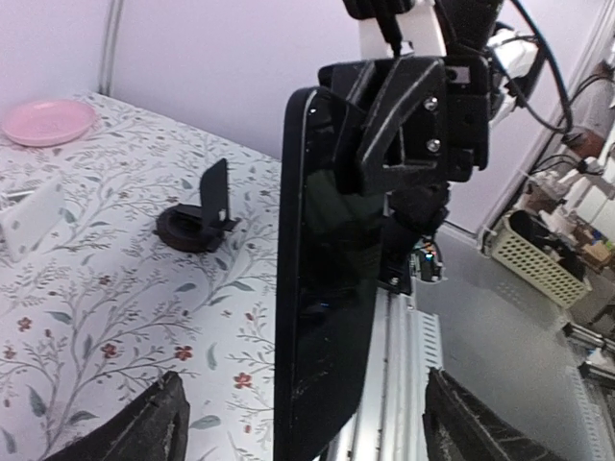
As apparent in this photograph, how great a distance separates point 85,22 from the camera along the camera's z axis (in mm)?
536

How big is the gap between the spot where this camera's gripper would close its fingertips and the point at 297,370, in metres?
0.008

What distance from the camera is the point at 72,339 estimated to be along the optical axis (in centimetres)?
24.5

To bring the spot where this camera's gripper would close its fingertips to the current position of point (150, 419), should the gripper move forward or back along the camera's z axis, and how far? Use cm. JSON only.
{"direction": "back", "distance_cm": 2.9}

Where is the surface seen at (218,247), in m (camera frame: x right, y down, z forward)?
(-0.111, 0.028, 0.414)

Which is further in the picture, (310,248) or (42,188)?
(42,188)

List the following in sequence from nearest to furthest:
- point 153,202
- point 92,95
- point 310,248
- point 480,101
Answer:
point 310,248
point 480,101
point 153,202
point 92,95

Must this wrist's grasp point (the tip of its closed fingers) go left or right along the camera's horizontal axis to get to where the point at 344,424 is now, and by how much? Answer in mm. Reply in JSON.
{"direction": "right", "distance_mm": 19}

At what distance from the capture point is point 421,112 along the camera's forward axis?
142mm

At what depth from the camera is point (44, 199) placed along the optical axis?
296 millimetres

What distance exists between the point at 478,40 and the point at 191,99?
2.178ft

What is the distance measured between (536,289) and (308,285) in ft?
2.55

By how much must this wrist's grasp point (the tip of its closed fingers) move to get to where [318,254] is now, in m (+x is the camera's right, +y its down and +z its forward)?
(0.004, -0.043, 0.008)

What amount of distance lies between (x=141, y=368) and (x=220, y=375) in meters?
0.07

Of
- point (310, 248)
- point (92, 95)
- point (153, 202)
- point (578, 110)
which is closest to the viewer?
point (310, 248)

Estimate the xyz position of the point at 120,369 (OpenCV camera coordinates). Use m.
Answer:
(-0.166, 0.130, 0.245)

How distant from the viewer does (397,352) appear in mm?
370

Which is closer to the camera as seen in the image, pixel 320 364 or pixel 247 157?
pixel 320 364

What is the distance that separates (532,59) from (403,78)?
0.39m

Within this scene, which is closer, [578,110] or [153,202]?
[153,202]

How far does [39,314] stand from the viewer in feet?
0.81

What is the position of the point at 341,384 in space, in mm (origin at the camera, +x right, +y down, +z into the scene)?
(16, 69, 130)

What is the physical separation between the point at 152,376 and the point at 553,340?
68.6 cm

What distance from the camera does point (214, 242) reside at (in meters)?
0.41

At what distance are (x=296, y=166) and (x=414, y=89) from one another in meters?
0.07

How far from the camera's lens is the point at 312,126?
0.09 metres

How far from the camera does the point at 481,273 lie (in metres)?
0.60
